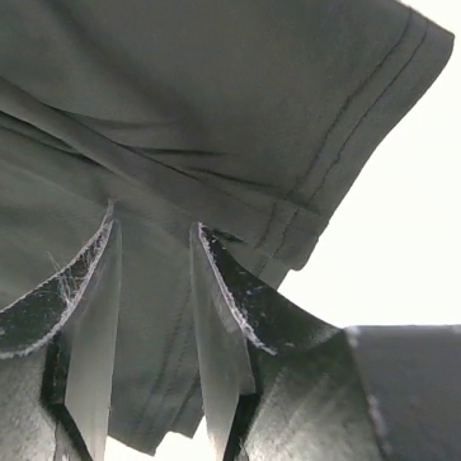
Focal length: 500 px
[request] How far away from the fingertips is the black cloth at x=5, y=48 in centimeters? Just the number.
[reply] 9.6
